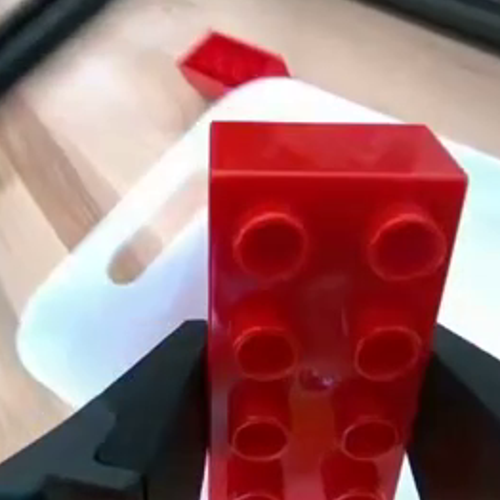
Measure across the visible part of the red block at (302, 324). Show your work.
Physical size: about 3.0 cm
Edges: (209, 323), (434, 326)
Size in the image = sqrt((434 - 209)^2 + (326 - 323)^2) = 225 px
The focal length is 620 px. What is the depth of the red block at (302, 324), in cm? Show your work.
Distance from the camera = focal length * physical size / size in the image = 620 * 3.0 / 225 = 8.3 cm
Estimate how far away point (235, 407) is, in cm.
9.0
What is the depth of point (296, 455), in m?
0.095
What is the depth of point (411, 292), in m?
0.081
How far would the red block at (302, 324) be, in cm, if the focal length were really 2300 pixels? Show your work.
Distance from the camera = focal length * physical size / size in the image = 2300 * 3.0 / 225 = 30.7 cm
